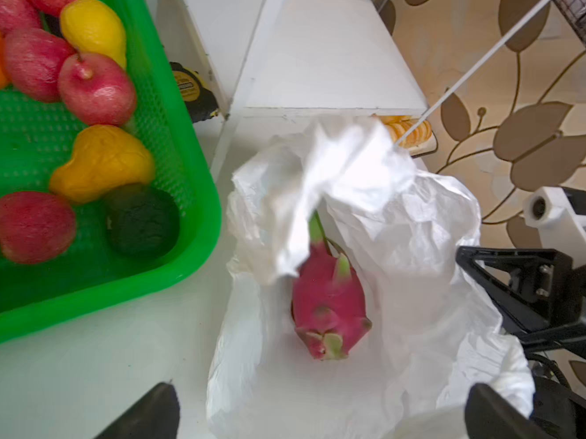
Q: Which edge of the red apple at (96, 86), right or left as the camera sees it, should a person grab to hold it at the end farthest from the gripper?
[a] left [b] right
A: a
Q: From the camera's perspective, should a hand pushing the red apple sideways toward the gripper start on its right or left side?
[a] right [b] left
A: b
